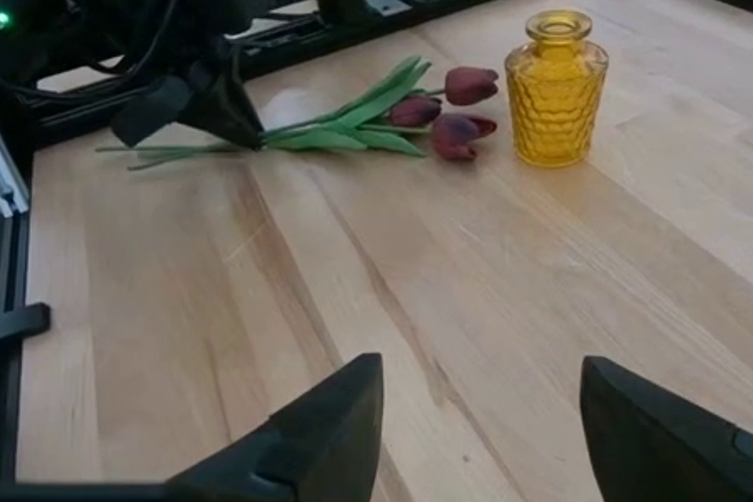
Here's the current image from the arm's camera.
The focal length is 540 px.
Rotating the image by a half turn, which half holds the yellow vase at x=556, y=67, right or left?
Left.

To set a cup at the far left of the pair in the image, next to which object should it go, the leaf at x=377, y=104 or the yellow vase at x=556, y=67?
The leaf.

